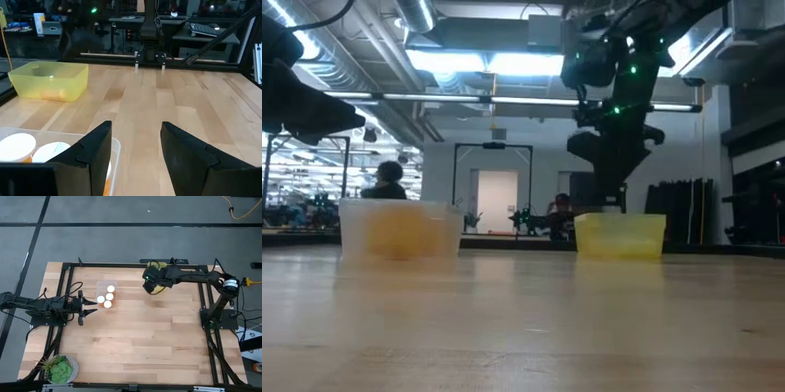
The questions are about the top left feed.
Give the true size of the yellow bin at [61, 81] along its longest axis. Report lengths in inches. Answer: 8.4 in
